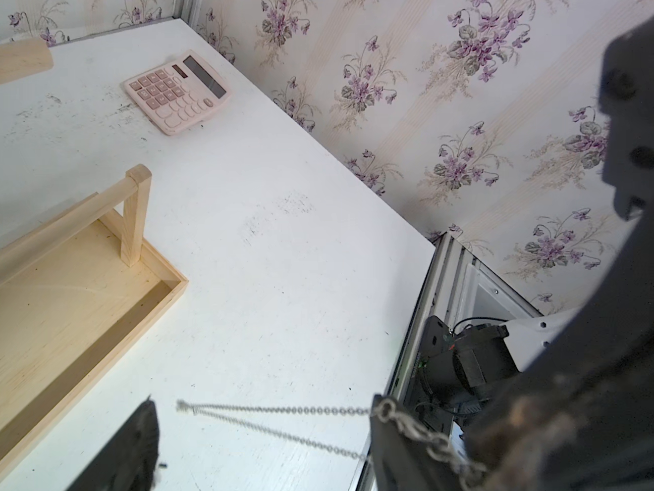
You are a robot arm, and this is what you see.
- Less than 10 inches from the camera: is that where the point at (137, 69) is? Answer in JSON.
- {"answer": false}
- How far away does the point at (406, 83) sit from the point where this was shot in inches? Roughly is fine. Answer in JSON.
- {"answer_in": 25}
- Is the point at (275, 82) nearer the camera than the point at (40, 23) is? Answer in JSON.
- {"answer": false}
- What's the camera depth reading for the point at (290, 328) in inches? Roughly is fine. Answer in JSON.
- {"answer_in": 18}
